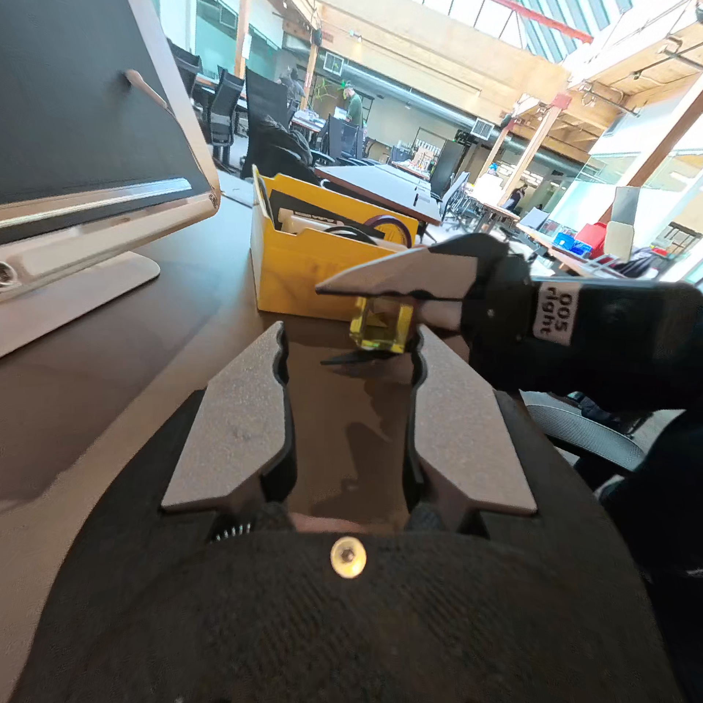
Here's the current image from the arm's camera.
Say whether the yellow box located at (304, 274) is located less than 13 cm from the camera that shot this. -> No.
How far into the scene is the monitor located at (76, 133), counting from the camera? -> About 17.0 cm.
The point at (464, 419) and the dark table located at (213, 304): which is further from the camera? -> The dark table located at (213, 304).
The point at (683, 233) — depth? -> About 374.6 cm.
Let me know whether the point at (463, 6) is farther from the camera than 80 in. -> Yes.
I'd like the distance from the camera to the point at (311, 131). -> About 435.3 cm.
